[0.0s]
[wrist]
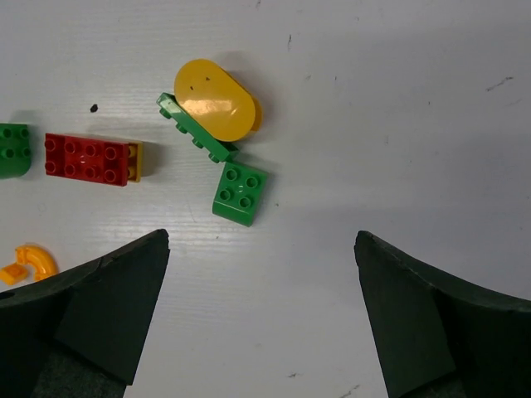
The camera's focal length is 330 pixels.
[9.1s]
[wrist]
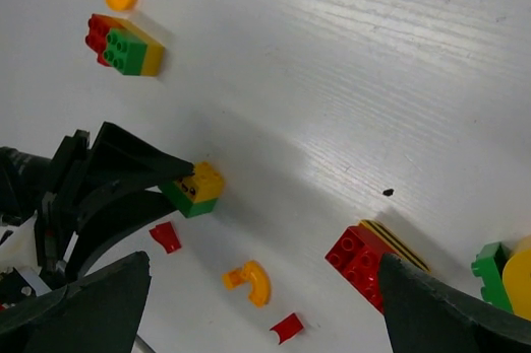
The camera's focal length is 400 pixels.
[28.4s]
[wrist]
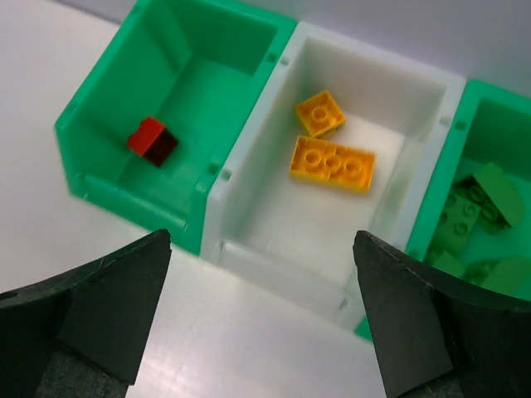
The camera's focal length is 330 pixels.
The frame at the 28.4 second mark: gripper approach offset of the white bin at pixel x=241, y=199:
7 cm.
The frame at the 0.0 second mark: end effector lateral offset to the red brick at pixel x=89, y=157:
Left 13 cm.
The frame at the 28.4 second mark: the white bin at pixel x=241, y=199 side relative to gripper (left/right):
Left.
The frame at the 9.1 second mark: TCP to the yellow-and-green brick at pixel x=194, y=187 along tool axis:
16 cm.
